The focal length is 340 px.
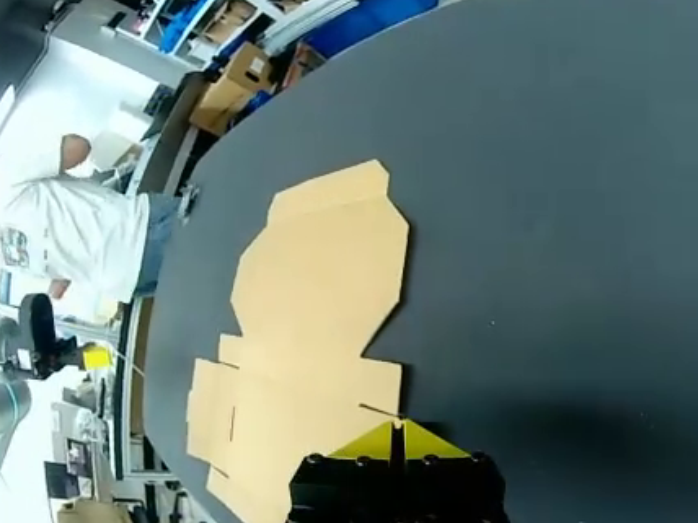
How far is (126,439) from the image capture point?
1090 mm

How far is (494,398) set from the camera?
0.18 metres

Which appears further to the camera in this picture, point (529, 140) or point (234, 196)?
point (234, 196)

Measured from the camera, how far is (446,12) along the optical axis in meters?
0.35

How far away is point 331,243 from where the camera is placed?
33.1cm

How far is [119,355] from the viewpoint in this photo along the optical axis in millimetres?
1168

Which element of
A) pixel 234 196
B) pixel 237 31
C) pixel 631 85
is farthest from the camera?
pixel 237 31

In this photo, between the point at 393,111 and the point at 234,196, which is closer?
the point at 393,111

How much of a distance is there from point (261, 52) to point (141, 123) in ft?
4.99

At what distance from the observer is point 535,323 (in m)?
0.18

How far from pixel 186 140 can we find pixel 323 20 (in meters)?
1.24

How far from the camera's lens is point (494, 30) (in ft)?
0.92

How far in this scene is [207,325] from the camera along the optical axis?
480 mm

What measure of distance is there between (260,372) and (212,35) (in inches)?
132.22

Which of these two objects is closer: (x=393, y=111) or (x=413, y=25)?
(x=393, y=111)

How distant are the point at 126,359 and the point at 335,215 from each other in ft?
4.31

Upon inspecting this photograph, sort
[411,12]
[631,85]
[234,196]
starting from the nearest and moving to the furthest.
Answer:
1. [631,85]
2. [234,196]
3. [411,12]

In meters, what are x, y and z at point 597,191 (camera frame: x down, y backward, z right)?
(-0.049, -0.175, 0.157)

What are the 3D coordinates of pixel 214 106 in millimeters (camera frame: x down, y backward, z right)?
(-979, -1896, -866)

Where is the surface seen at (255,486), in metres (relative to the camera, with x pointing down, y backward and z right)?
(0.239, -0.306, -0.110)

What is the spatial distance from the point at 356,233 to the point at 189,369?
1.242 feet

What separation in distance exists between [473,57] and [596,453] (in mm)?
352

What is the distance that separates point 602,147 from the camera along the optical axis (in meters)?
0.18
